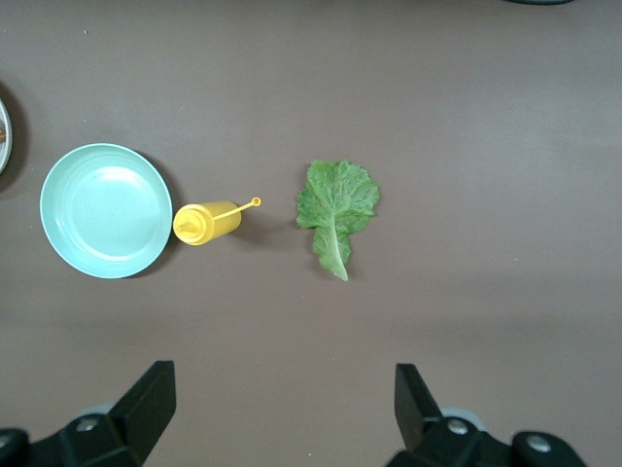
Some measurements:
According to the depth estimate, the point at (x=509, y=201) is five hundred fifty millimetres from the camera.
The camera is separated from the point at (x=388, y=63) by five hundred thirty-three millimetres.
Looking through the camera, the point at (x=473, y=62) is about five hundred twenty-nine millimetres away.
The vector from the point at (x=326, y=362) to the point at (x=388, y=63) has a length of four hundred fifty-six millimetres.
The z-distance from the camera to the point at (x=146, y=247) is five hundred sixty-six millimetres.
